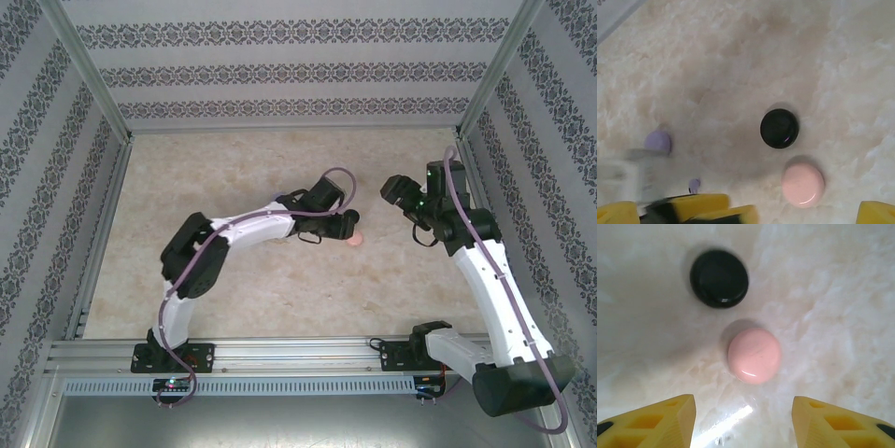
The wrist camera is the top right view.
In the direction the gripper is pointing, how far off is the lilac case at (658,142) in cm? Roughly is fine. 31cm
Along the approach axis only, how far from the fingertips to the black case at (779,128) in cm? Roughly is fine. 23cm
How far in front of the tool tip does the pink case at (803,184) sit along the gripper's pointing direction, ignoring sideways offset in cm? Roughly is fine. 17cm
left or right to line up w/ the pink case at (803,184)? Right
